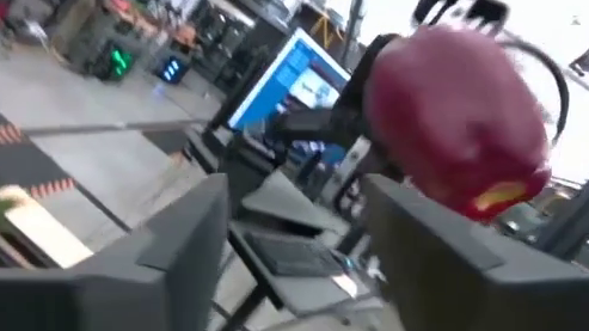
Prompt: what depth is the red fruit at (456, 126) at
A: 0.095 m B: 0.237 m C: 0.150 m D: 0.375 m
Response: C

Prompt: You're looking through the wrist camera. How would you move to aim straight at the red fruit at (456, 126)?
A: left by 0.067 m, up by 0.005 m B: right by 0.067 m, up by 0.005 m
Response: B

